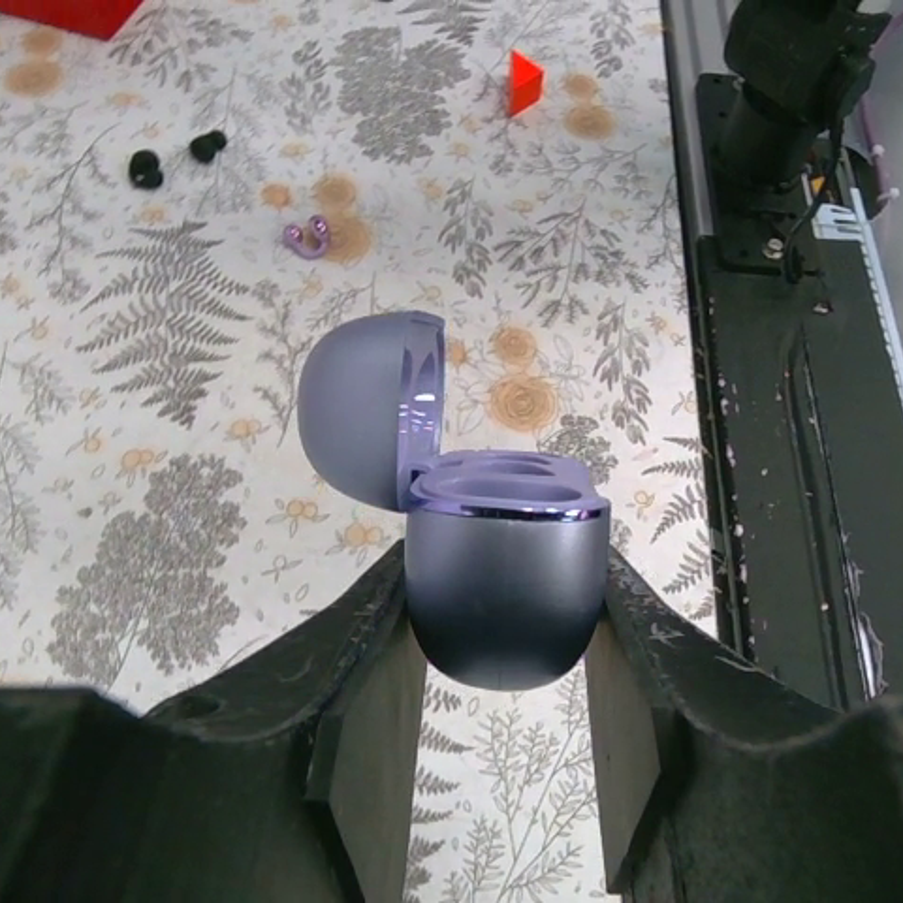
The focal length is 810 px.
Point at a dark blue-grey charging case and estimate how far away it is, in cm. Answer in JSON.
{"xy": [505, 537], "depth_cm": 9.7}
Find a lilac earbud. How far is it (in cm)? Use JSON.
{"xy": [311, 243], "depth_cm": 52.8}
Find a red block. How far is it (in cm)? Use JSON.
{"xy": [527, 74], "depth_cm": 59.5}
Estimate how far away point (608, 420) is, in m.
0.49
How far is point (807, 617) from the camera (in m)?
0.44
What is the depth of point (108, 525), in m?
0.42
